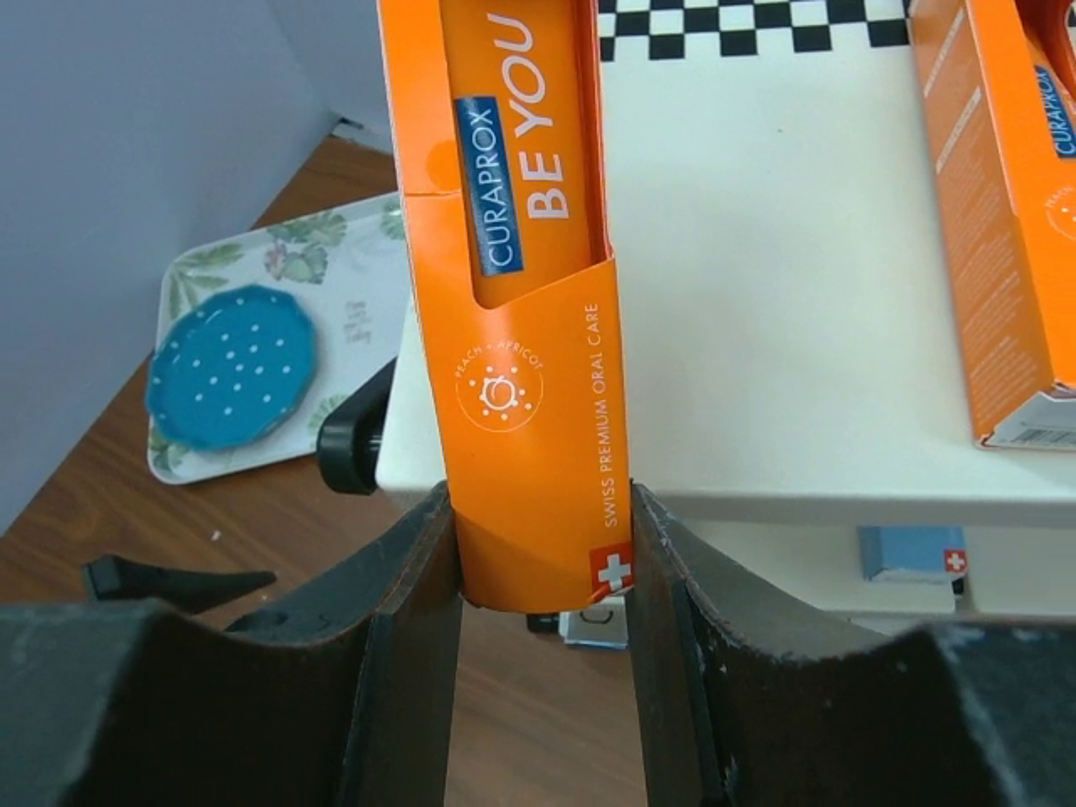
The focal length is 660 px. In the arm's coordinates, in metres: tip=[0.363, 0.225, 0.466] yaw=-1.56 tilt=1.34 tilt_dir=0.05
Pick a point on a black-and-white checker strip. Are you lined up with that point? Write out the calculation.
Black-and-white checker strip: pixel (675, 26)
Spot straight below the gripper: (545, 493)
Error right in the image ≈ 0.043 m
Error up in the image ≈ 0.176 m
Image right, in the arm's axes = (cos(yaw), sin(yaw)) = (cos(-1.56), sin(-1.56)) = (0.011, -1.000)
Image up, in the arm's axes = (-sin(yaw), cos(yaw)) = (1.000, 0.011)
Move = error right · image right + error up · image up = 0.043 · (0.011, -1.000) + 0.176 · (1.000, 0.011) = (0.176, -0.041) m
Target = tip + move = (0.363, 0.225) + (0.176, -0.041) = (0.539, 0.184) m
Distance to move = √(0.176² + (-0.041)²) = 0.181 m
Lined up (within 0.02 m)? 0.181 ≥ 0.02, so no
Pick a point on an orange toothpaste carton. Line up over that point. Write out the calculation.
Orange toothpaste carton: pixel (495, 96)
Spot straight below the gripper: (545, 493)
Error right in the image ≈ 0.000 m
Error up in the image ≈ 0.053 m
Image right, in the arm's axes = (cos(yaw), sin(yaw)) = (cos(-1.56), sin(-1.56)) = (0.011, -1.000)
Image up, in the arm's axes = (-sin(yaw), cos(yaw)) = (1.000, 0.011)
Move = error right · image right + error up · image up = 0.000 · (0.011, -1.000) + 0.053 · (1.000, 0.011) = (0.053, 0.001) m
Target = tip + move = (0.363, 0.225) + (0.053, 0.001) = (0.416, 0.226) m
Distance to move = √(0.053² + 0.001²) = 0.053 m
Lined up before the move (within 0.02 m)? 0.053 ≥ 0.02, so no
